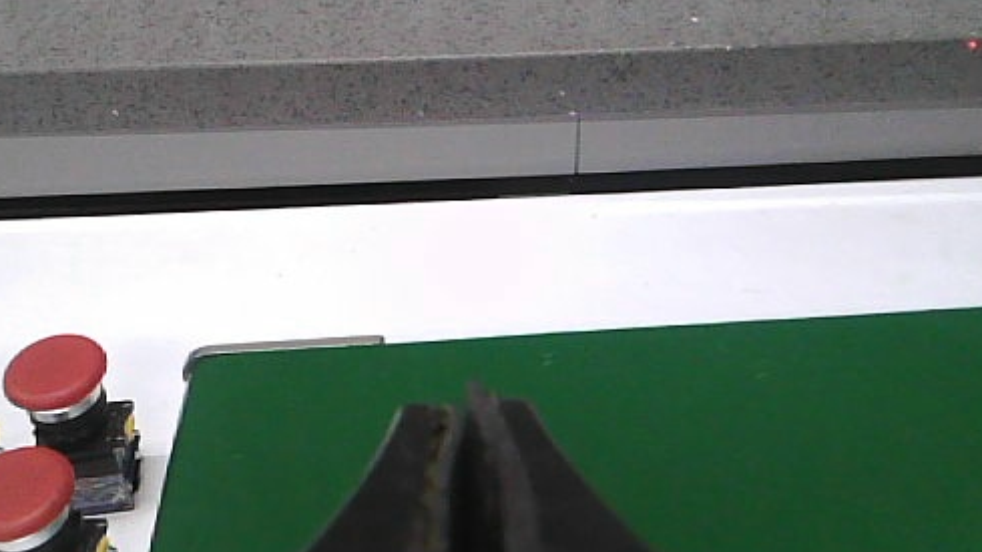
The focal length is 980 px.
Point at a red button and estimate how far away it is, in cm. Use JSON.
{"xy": [57, 370], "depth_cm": 38.1}
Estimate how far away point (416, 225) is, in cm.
56.8
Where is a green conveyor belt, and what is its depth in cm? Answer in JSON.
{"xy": [872, 484], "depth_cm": 33.7}
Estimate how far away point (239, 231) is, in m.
0.57
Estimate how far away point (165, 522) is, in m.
0.34
